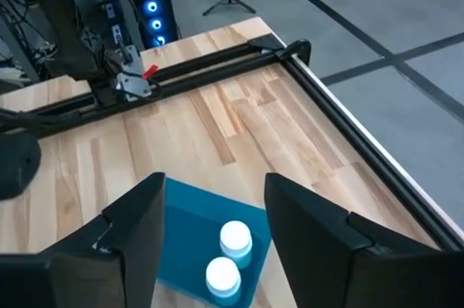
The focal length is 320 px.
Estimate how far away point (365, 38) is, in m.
2.070
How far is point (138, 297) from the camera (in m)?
0.070
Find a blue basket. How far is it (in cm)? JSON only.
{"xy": [198, 211], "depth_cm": 47.5}
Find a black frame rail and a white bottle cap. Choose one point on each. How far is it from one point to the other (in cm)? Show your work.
Black frame rail: pixel (70, 113), depth ≈ 64.2 cm
White bottle cap: pixel (223, 274), depth ≈ 35.1 cm
Difference in the image plane ≈ 34.2 cm
Depth difference = 64.2 − 35.1 = 29.1 cm
Straight-line distance = √(difference in the image plane² + depth difference²) = √(34.2² + 29.1²) = 44.9 cm
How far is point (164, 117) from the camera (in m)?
0.626
